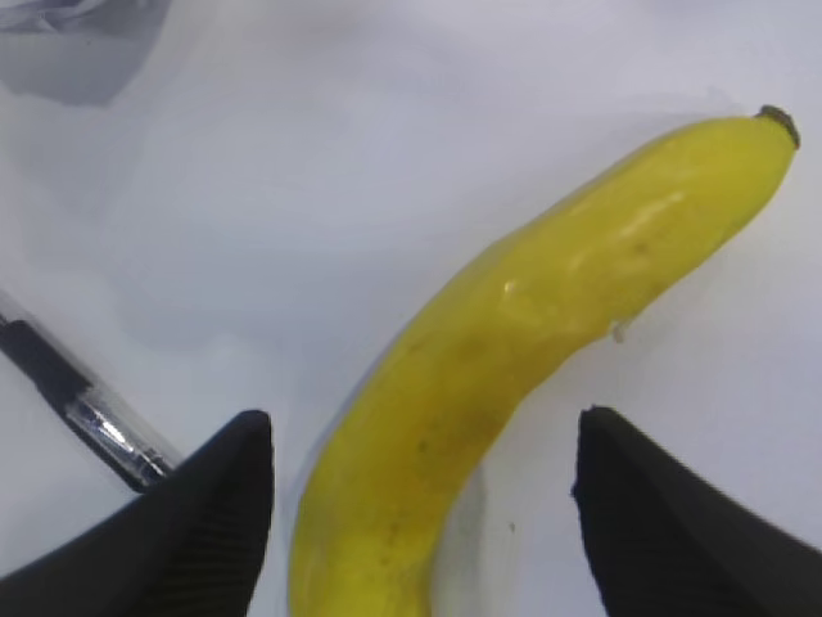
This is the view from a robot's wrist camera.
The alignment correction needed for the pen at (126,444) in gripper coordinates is 0.083 metres left and 0.033 metres down.
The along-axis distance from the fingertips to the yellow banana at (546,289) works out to 0.033 metres.
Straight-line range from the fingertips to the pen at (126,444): 0.102 metres.
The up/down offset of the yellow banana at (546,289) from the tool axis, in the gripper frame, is 0.021 metres up.
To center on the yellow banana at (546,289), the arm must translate right.
